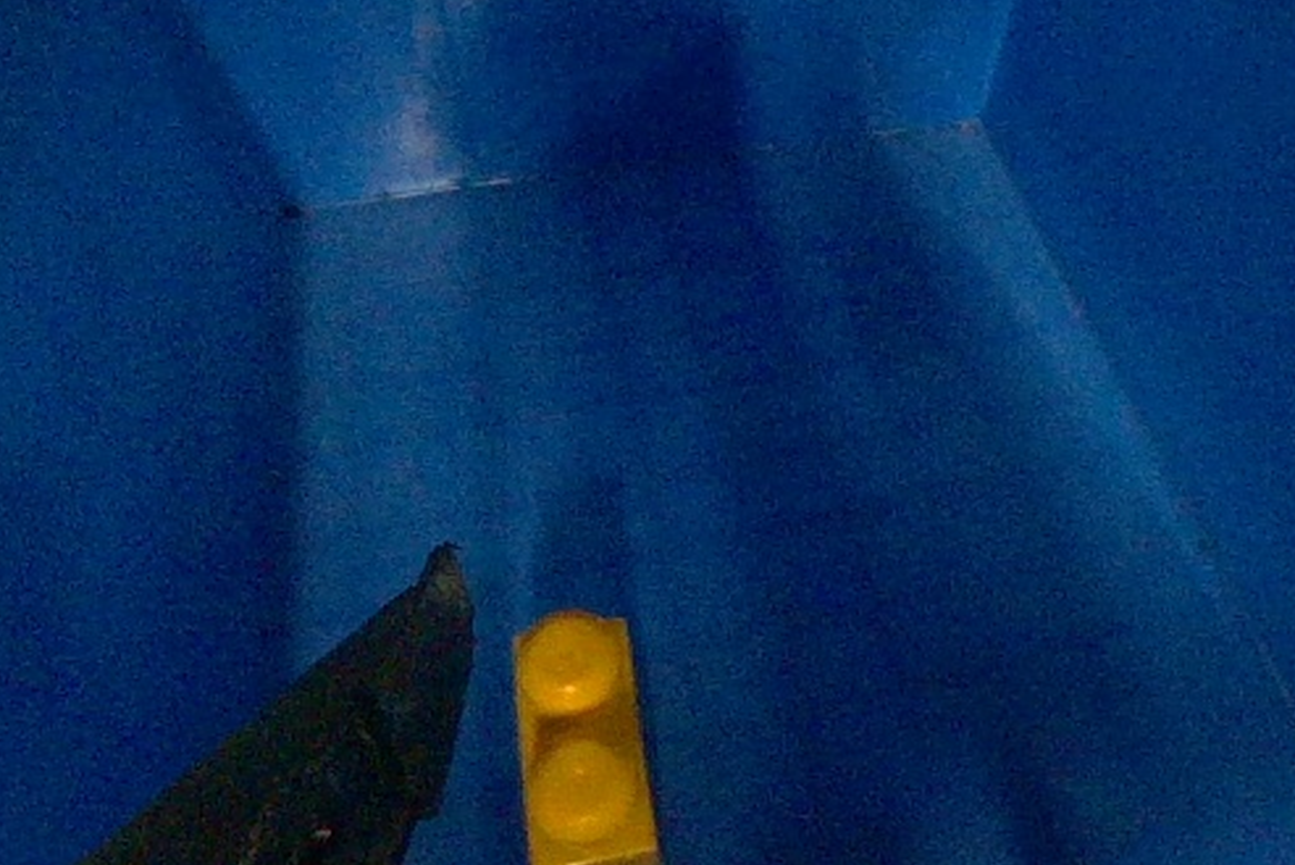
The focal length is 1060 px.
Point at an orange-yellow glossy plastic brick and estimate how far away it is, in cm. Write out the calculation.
Location: (592, 837)
Edge pixels: (521, 759), (641, 743)
Size in the image = sqrt((641 - 521)^2 + (759 - 743)^2) = 121 px
Actual size ≈ 3.1 cm
Depth = focal length * actual size / size in the image = 1060 * 3.1 / 121 = 27.2 cm
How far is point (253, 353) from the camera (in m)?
0.359
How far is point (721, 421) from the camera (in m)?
0.392
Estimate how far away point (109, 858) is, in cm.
6.7
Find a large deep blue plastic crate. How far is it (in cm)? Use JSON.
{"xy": [849, 206], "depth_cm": 45.7}
